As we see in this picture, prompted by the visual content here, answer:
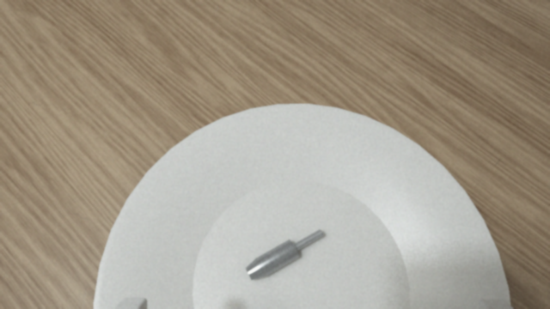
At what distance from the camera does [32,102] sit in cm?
24.8

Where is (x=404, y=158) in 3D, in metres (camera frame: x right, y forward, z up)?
(0.075, 0.220, -0.002)

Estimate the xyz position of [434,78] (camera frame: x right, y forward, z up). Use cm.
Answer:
(11.1, 26.7, 5.3)

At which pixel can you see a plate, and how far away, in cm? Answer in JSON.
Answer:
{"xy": [294, 194], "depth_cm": 22.2}

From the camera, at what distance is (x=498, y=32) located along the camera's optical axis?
0.943 feet

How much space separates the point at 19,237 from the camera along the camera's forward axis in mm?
210

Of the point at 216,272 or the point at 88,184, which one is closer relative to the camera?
the point at 216,272

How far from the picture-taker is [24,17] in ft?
0.913

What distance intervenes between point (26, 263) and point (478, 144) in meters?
0.275

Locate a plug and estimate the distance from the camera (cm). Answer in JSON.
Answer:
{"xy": [278, 257], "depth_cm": 19.6}

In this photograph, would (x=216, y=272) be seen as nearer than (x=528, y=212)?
Yes

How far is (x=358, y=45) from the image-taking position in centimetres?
27.8

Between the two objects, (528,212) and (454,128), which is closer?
(528,212)

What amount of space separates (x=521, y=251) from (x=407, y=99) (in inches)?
4.43

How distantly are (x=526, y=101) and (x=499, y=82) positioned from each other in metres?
0.021

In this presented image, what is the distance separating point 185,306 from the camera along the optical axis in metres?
0.193

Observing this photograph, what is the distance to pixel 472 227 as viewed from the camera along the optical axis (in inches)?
7.94

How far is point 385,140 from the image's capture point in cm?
22.3

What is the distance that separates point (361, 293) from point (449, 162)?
3.97 inches
